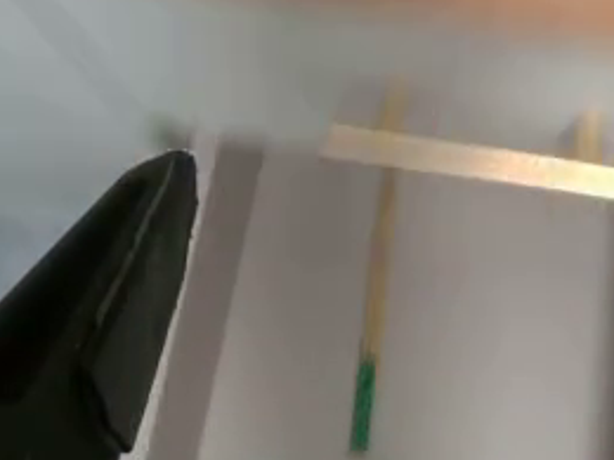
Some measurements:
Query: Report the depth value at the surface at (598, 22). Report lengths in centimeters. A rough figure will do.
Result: 24 centimeters
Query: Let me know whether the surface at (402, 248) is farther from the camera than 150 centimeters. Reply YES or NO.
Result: NO
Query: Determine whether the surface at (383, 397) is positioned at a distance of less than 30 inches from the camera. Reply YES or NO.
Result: YES
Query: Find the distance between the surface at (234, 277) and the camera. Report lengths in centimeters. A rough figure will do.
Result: 64 centimeters
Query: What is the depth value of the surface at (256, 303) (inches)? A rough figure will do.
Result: 25 inches
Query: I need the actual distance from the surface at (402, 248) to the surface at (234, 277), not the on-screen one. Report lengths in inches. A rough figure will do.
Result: 5 inches
